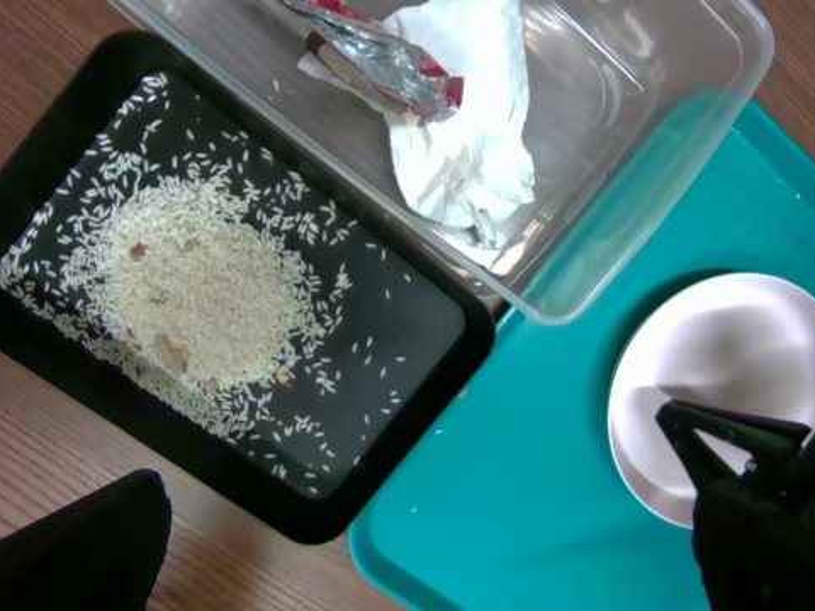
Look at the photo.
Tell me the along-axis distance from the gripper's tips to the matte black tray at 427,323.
25.3 centimetres

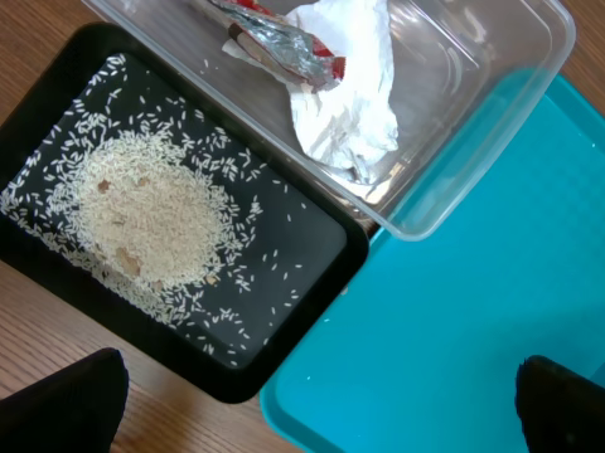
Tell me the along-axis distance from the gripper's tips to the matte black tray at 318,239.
25.3 centimetres

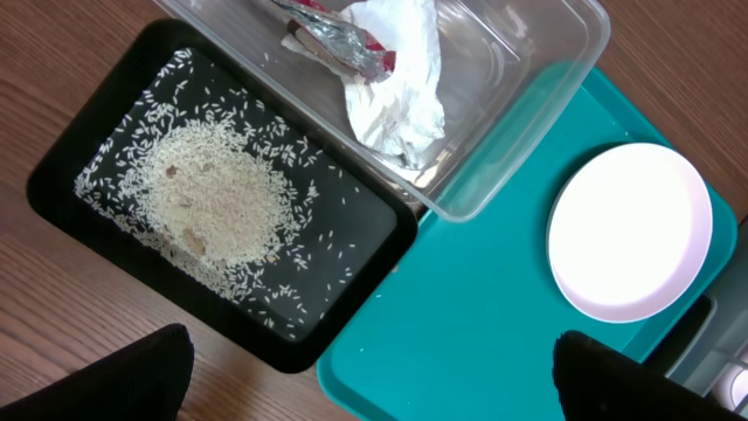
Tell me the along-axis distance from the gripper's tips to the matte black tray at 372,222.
25.3 centimetres

